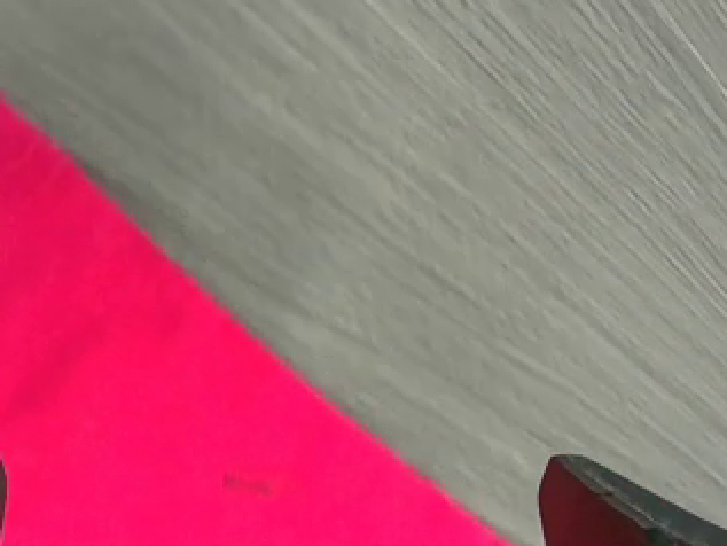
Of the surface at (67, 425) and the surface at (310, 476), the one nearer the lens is the surface at (67, 425).
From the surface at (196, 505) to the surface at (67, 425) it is 40 millimeters.
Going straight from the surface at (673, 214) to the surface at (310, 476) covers 156 millimeters.
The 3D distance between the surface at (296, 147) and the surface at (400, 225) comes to 38 millimeters.
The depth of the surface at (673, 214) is 310 millimeters.
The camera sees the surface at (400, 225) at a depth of 246 millimeters.
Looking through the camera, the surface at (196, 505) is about 217 millimeters away.
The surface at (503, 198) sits 266 millimeters from the camera.
